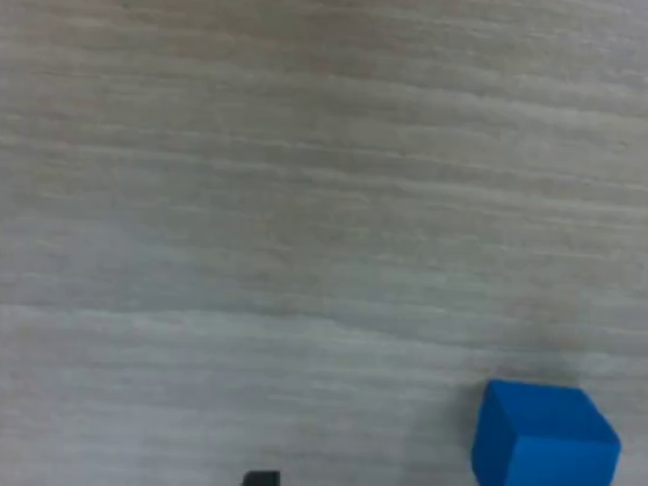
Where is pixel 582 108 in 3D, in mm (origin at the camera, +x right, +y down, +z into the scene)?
(59, -31, 162)

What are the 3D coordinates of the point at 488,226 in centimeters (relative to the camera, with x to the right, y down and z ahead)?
(4.0, -0.4, 17.1)

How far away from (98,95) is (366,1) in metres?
0.06

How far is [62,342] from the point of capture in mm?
179

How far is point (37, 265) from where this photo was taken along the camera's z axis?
6.78 inches

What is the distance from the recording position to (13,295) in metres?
0.17

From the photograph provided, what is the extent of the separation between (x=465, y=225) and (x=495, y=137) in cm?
2.2

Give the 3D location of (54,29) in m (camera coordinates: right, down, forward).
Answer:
(-0.058, -0.046, 0.155)

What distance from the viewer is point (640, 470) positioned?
7.63 inches

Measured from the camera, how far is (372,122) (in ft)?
0.53

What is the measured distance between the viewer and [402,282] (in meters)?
0.17

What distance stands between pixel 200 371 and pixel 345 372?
37 millimetres

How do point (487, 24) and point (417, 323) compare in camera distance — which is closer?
point (487, 24)

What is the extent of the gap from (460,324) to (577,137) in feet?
0.17

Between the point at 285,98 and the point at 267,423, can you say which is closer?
the point at 285,98

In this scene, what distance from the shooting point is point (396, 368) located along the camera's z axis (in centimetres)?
18.3

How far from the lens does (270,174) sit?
6.52 inches

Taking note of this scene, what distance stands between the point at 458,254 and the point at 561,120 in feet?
0.13

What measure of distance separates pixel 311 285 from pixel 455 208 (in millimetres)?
40

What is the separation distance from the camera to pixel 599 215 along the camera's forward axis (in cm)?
17.0

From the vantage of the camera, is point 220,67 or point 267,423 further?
point 267,423
